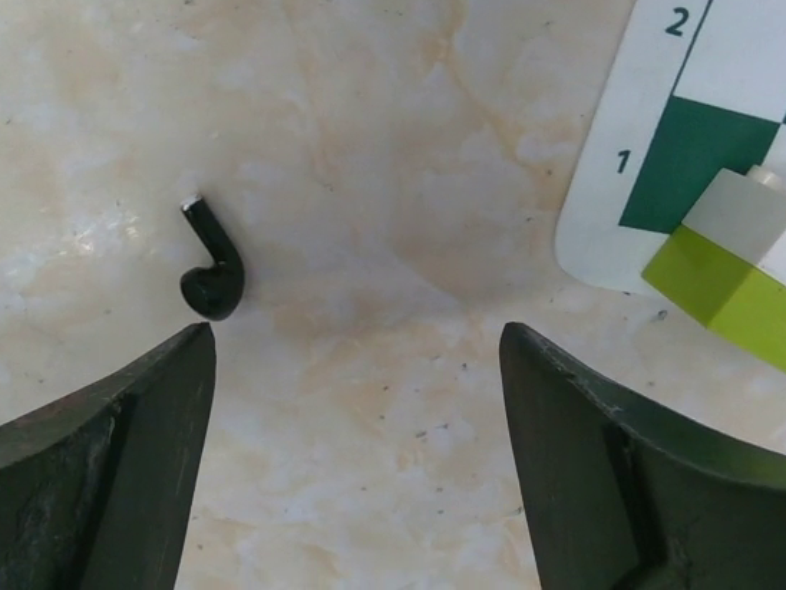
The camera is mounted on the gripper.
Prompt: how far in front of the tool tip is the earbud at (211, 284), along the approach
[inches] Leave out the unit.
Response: 0.7

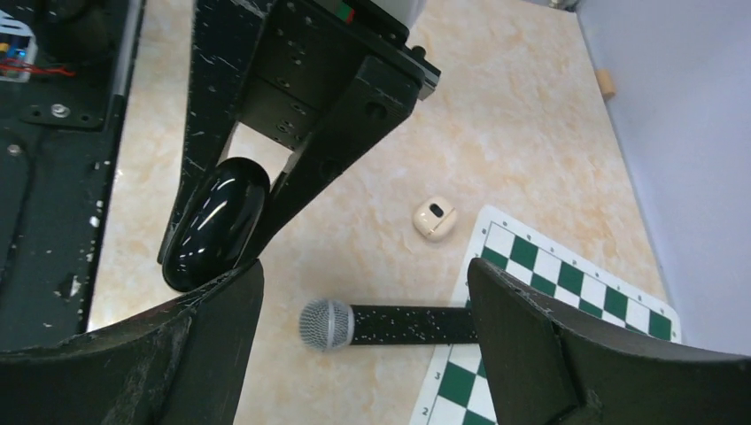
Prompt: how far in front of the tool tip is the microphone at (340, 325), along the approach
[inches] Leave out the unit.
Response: 2.7

